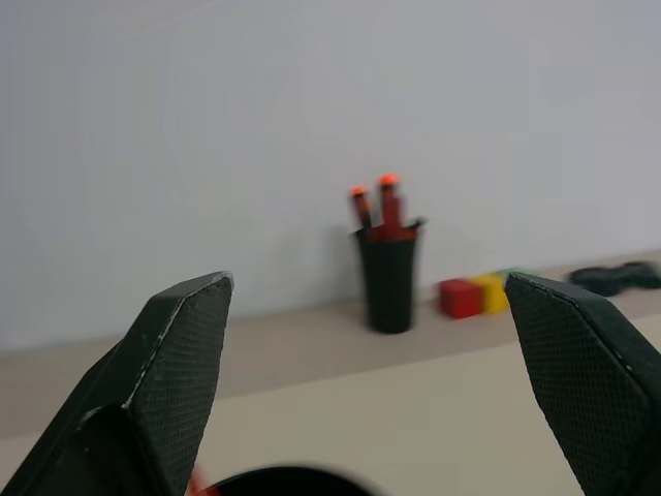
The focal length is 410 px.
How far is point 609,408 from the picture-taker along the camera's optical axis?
6.4cm

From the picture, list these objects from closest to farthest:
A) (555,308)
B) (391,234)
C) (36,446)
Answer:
1. (36,446)
2. (555,308)
3. (391,234)

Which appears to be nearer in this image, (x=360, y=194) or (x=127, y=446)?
(x=127, y=446)

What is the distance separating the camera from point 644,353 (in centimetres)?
6.2

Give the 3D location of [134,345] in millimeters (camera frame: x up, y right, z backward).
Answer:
(-15, -31, -63)

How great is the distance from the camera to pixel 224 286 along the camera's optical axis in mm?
97

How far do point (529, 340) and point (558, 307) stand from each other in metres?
0.016

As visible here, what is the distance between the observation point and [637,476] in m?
0.059

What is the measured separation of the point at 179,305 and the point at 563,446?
0.077 meters

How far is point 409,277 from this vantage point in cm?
50.3

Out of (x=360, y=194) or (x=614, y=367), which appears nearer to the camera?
(x=614, y=367)

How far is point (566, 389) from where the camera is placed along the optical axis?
7.5 cm

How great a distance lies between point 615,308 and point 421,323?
0.454 metres

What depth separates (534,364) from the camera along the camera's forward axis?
89 mm

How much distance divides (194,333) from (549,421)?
74mm

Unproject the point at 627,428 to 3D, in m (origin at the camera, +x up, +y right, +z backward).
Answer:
(-0.027, 0.044, -0.060)

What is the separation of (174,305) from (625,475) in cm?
7.7

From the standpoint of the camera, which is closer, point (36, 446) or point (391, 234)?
point (36, 446)

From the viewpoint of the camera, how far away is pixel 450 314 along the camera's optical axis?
1.732ft

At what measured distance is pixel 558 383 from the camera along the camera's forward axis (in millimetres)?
78

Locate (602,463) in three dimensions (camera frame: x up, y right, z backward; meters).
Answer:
(-0.035, 0.045, -0.066)

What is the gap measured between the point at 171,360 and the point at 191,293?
1.4 cm

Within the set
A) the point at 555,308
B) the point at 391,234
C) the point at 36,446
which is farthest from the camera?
the point at 391,234
